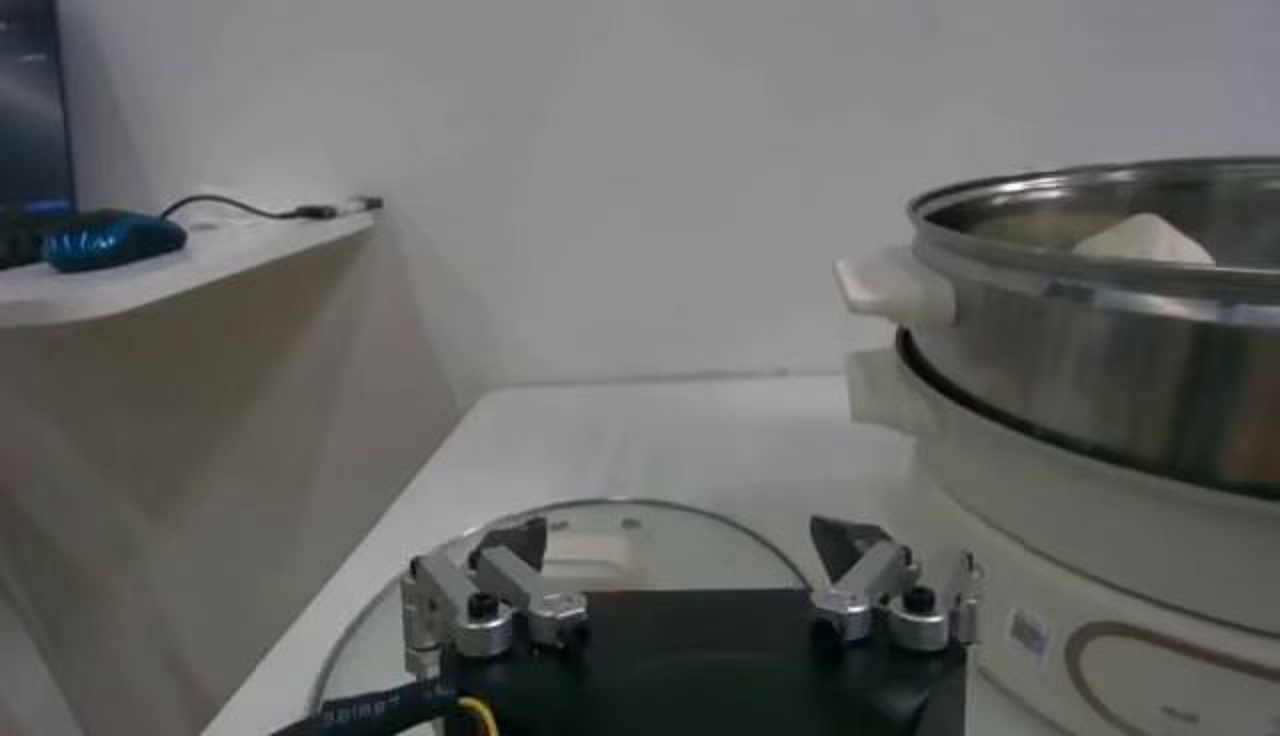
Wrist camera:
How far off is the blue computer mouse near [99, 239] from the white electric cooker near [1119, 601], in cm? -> 62.0 centimeters
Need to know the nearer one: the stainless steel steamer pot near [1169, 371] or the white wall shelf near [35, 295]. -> The stainless steel steamer pot
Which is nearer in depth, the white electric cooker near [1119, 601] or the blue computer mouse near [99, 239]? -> The white electric cooker
